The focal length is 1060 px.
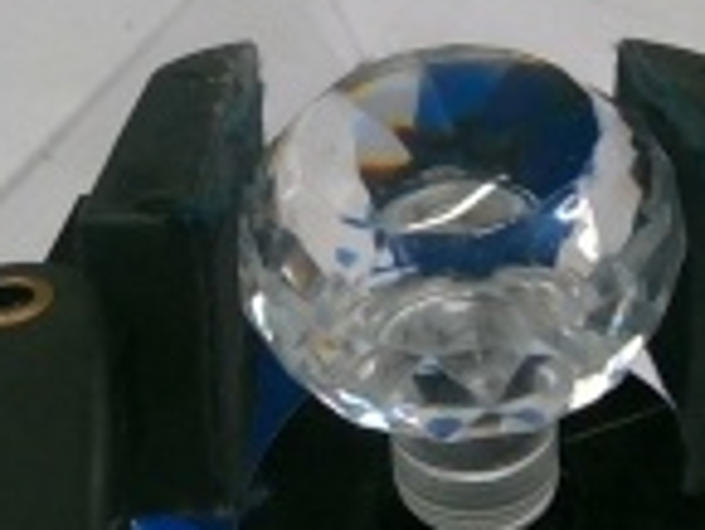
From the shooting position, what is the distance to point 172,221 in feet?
0.260

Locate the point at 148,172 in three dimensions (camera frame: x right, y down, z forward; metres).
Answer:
(-0.016, -0.008, 0.085)

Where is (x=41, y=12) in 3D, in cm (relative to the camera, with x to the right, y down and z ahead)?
(-6.3, -5.1, 21.1)

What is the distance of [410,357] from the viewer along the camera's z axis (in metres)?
0.082

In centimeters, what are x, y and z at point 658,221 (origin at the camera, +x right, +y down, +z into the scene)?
(2.5, -0.4, 8.6)

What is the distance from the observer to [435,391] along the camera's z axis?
0.083 m

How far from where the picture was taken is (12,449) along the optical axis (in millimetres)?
64

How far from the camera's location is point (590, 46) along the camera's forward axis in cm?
29.9

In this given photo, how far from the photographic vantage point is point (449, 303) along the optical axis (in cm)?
8.2

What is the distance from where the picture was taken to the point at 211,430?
8.6cm

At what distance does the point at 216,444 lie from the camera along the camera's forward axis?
0.286 ft

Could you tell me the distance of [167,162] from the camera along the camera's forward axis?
8.7 cm
